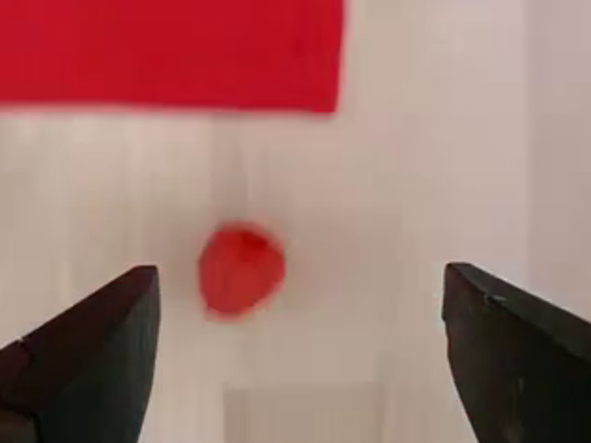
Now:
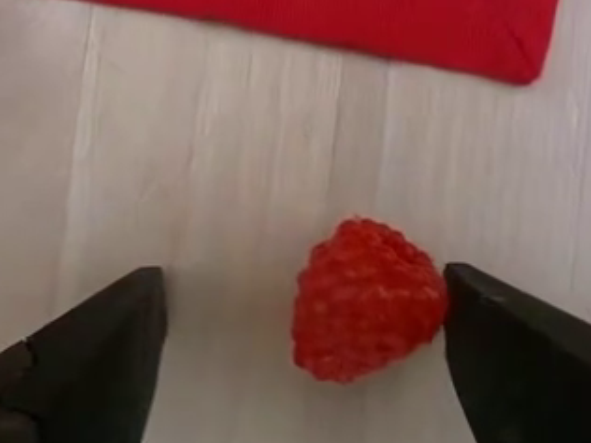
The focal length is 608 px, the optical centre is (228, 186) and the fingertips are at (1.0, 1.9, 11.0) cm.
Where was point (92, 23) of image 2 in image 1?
[50, 123]
